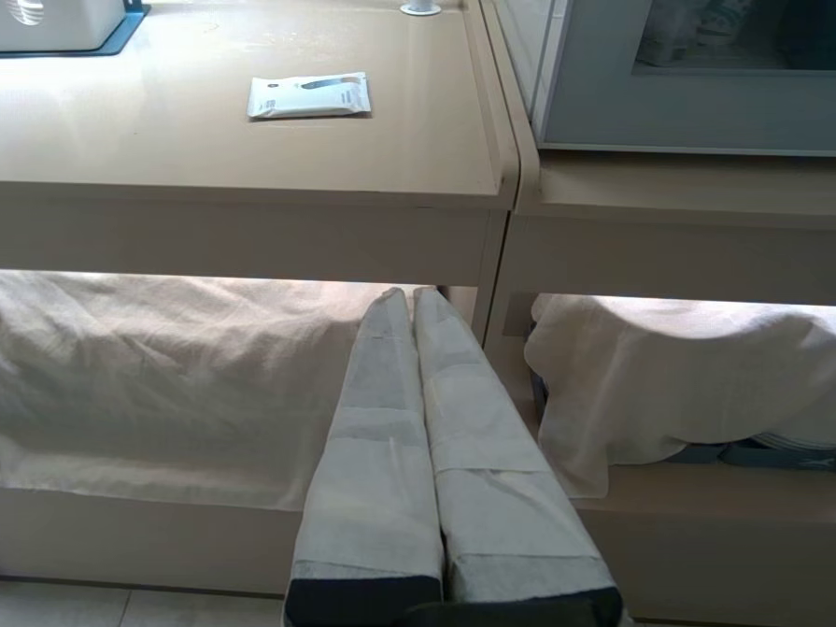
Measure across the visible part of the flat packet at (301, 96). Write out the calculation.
Real span ≈ 12.3 cm
Opposite edges: (248, 99), (368, 93)
Span in pixels = sqrt((368 - 248)^2 + (99 - 93)^2) = 120 px
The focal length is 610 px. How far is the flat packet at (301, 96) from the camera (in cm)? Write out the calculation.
Distance = focal length * real span / span in pixels = 610 * 12.3 / 120 = 62.5 cm
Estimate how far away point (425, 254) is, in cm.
54.2
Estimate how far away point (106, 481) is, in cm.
86.5
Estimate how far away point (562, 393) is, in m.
0.873
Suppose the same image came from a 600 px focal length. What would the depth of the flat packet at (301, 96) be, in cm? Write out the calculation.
Distance = focal length * real span / span in pixels = 600 * 12.3 / 120 = 61.5 cm
